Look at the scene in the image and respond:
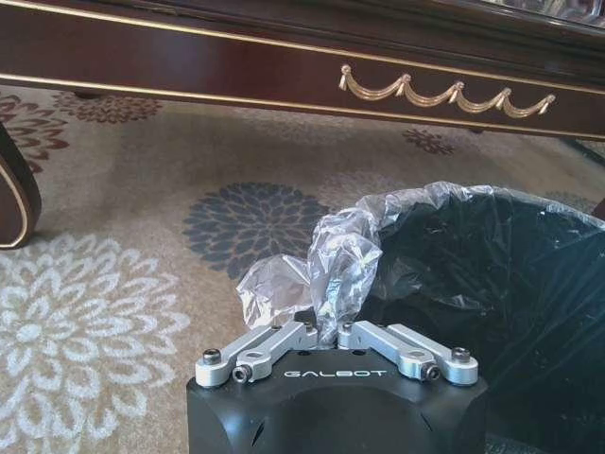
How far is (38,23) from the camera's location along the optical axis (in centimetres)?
45.0

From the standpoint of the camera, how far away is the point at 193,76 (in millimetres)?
532

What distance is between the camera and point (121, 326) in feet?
1.936

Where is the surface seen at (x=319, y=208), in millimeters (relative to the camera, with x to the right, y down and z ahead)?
(37, -58, 934)

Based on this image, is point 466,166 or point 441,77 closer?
point 441,77

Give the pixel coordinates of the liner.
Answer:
(326, 270)

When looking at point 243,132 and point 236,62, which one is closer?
point 236,62

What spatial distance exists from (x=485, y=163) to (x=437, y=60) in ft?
2.932

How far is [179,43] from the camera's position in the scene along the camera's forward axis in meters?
0.500

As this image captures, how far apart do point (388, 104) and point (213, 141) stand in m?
0.614

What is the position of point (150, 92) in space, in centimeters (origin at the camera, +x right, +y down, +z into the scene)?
(-22.2, -20.2, 53.6)

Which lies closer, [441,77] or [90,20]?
[90,20]

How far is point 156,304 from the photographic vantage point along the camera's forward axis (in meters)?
0.634

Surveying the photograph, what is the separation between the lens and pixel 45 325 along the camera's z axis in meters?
0.568

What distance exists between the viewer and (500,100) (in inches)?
26.32

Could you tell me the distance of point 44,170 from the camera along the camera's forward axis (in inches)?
32.91

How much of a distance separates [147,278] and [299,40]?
0.474m

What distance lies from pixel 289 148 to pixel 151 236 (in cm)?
54.6

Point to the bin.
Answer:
(482, 285)
